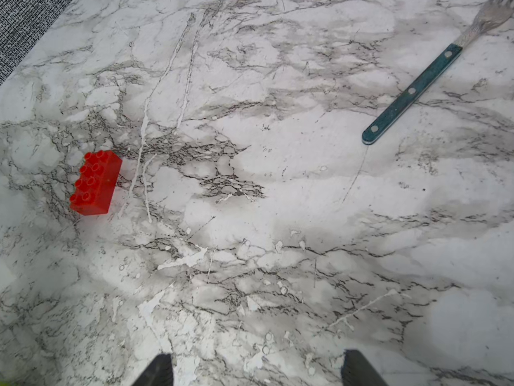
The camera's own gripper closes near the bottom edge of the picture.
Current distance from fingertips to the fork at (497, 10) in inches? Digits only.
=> 14.3
